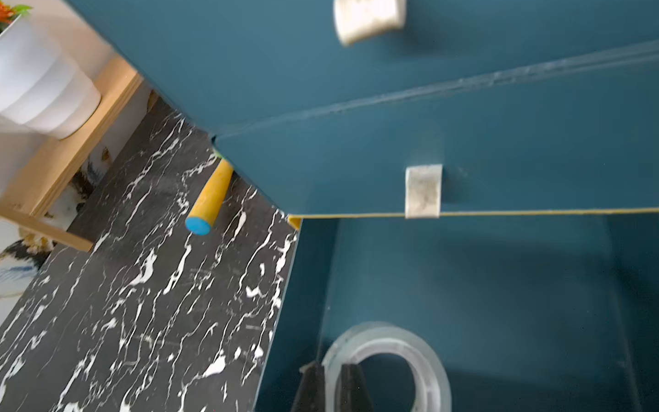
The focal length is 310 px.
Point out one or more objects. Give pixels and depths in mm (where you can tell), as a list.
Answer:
- open bottom drawer [304, 299]: 213 mm
- clear tape roll [386, 337]

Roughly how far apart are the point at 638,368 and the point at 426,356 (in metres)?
0.121

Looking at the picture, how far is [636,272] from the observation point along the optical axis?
0.514 ft

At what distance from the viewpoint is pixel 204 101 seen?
12.3 centimetres

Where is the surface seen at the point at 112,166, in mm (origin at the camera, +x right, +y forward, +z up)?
(-364, 519, 61)

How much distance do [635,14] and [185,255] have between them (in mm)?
368

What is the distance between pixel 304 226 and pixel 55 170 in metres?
0.400

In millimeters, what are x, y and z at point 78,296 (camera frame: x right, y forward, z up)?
(-314, 388, -106)

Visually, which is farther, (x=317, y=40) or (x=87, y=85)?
(x=87, y=85)

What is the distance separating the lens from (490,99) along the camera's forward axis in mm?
94

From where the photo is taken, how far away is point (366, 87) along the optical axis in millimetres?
101

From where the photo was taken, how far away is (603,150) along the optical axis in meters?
0.100

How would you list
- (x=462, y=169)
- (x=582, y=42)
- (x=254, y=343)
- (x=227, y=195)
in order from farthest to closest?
1. (x=227, y=195)
2. (x=254, y=343)
3. (x=462, y=169)
4. (x=582, y=42)

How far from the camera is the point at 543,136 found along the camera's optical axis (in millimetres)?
101

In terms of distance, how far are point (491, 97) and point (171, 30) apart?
10.2cm

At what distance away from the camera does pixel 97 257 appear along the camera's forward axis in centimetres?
41.2

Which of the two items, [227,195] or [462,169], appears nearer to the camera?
[462,169]

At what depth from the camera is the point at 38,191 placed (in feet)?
1.316
